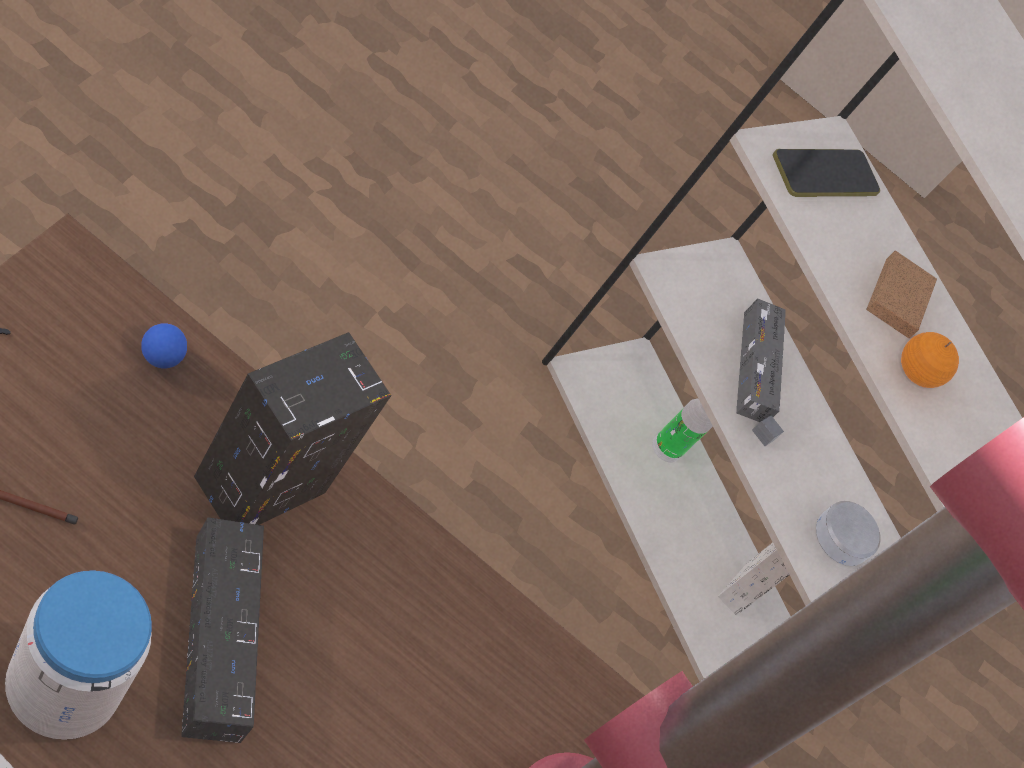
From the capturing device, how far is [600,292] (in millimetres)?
2377

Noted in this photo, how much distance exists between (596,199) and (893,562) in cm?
182.9

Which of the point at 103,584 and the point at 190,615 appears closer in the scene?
the point at 103,584

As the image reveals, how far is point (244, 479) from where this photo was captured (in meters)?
1.318

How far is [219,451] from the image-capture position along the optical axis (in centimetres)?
133.5

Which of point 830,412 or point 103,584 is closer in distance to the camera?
point 103,584

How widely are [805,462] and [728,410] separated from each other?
0.131 m

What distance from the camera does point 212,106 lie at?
2.539m

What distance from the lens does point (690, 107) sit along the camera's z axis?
298.5 centimetres

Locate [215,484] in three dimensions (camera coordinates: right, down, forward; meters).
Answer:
(-0.251, 0.085, 1.363)

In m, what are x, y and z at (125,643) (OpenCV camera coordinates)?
(-0.277, 0.186, 1.152)

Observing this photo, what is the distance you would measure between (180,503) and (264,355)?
38.82 inches

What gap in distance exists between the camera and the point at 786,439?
2.248 m

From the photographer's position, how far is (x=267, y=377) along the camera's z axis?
1253 millimetres

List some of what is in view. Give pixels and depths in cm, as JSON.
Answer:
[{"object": "jar", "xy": [78, 654], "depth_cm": 113.5}, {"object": "box", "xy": [291, 431], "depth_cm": 123.8}]

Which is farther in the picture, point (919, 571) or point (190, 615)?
point (190, 615)

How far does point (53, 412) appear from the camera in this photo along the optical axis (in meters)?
1.369

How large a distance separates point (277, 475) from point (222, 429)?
0.211ft
